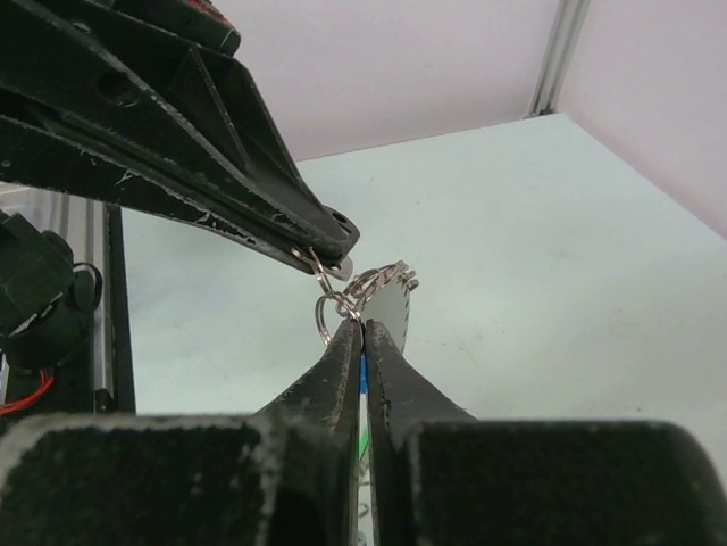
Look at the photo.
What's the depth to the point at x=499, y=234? 60.0 cm
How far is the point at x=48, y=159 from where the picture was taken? 12.6 cm
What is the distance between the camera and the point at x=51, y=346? 42.7 cm
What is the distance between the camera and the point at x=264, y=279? 54.2 cm
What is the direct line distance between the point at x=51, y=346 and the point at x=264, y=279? 20.8 cm
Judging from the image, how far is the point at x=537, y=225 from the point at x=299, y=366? 35.1 cm
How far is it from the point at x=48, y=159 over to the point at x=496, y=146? 69.4 cm
